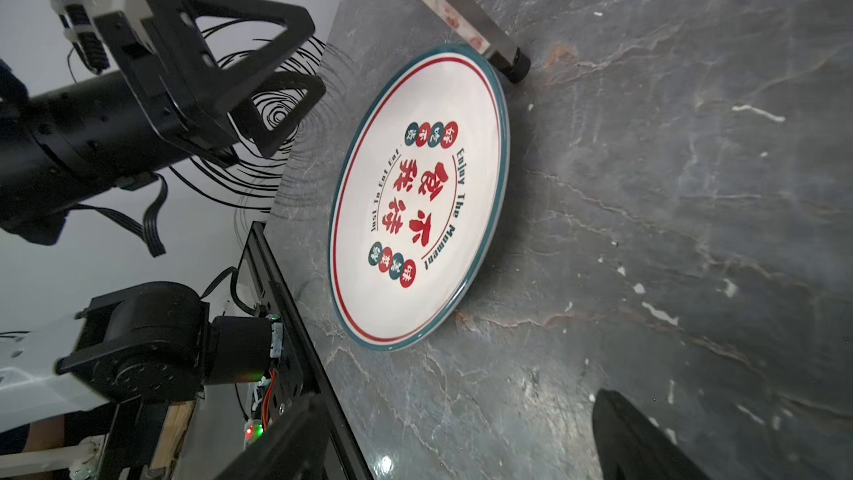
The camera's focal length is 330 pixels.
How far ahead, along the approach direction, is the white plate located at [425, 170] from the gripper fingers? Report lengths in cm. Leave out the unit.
16.9
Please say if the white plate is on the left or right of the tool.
left
